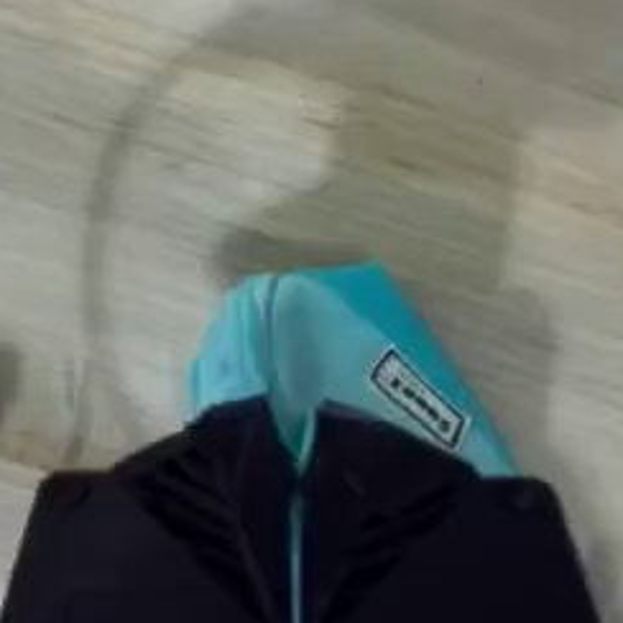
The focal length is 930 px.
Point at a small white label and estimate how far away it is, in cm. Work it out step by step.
Location: (394, 379)
Opposite edges: (379, 362), (458, 437)
Apparent span = sqrt((458 - 379)^2 + (437 - 362)^2) = 109 px
True span: about 2.9 cm
Distance = focal length * true span / apparent span = 930 * 2.9 / 109 = 24.7 cm
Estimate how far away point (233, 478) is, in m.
0.17
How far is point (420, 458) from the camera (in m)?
0.17
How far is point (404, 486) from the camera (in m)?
0.17
